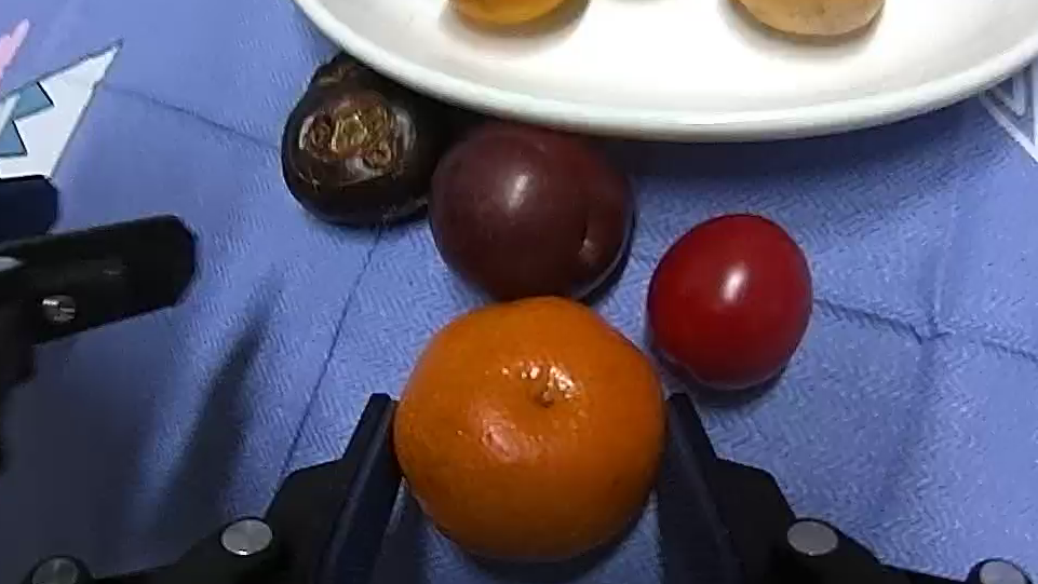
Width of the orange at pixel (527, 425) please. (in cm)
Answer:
Best guess: 4.6 centimetres.
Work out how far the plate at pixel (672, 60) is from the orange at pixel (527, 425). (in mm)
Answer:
Just about 95 millimetres.
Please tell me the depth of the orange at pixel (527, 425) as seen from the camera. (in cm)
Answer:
Somewhere near 10.0 centimetres.
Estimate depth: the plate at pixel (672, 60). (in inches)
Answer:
It's roughly 6.0 inches from the lens.
